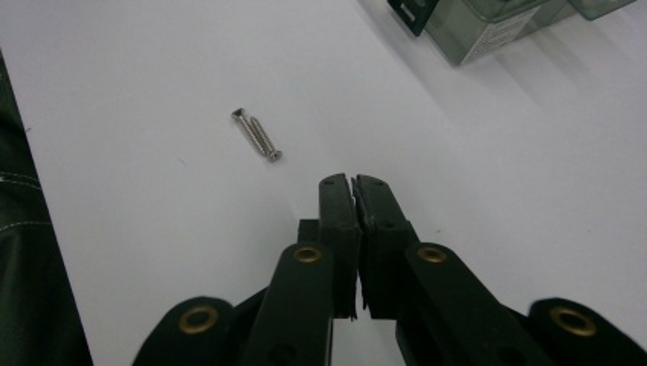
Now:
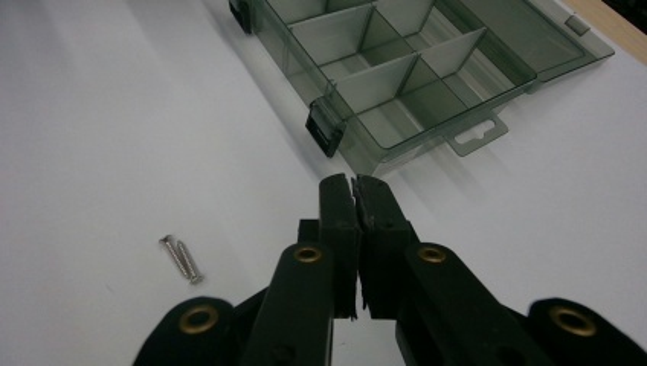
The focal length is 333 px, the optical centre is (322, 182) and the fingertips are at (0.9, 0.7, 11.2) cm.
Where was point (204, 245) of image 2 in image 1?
[280, 122]
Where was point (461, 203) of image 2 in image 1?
[570, 93]
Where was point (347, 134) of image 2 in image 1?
[443, 0]
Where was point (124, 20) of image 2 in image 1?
out of view
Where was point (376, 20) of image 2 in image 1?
out of view
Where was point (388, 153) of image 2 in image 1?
[499, 12]
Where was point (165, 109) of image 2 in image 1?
out of view
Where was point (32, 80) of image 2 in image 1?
out of view
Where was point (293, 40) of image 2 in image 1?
out of view
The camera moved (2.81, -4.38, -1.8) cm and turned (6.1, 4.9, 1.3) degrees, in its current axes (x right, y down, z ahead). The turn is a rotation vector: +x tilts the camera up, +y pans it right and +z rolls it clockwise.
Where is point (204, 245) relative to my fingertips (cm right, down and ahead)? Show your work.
Match in image 1: (280, 122)
Lens distortion: small
Corrected for the turn = (280, 122) rotated by (-6.1, -4.9, -1.3) degrees = (250, 159)
Shift in y = 159 - 245 = -86 px
Pixels from centre = 159 - 182 = -23 px
Depth = (focal length * move down - pixels from centre * move ahead) / shift = (333 * (-4.38) - (-23) * (-1.8)) / (-86) = (-1458.54 - 41.4) / (-86) = -1499.94 / (-86) = 17.4 cm
Right of the camera = (x - centre x) * depth / focal length = (204 - 322) * 17.4 / 333 = -6.2 cm
Down from the camera = (y - centre y) * depth / focal length = (245 - 182) * 17.4 / 333 = 3.3 cm
From the fingertips = (right, down, depth) - fingertips = (-6.2, 3.3, 17.4) - (0.9, 0.7, 11.2) = (-7.1, 2.6, 6.2) cm
Between the fingers? no
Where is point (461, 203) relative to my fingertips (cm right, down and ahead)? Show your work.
Match in image 1: (570, 93)
Lens distortion: small
Corrected for the turn = (570, 93) rotated by (-6.1, -4.9, -1.3) degrees = (522, 129)
Shift in y = 129 - 203 = -74 px
Pixels from centre = 129 - 182 = -53 px
Depth = (focal length * move down - pixels from centre * move ahead) / shift = (333 * (-4.38) - (-53) * (-1.8)) / (-74) = (-1458.54 - 95.4) / (-74) = -1553.94 / (-74) = 21.0 cm
Right of the camera = (x - centre x) * depth / focal length = (461 - 322) * 21.0 / 333 = 8.8 cm
Down from the camera = (y - centre y) * depth / focal length = (203 - 182) * 21.0 / 333 = 1.3 cm
From the fingertips = (right, down, depth) - fingertips = (8.8, 1.3, 21.0) - (0.9, 0.7, 11.2) = (7.9, 0.6, 9.8) cm
Between the fingers? no
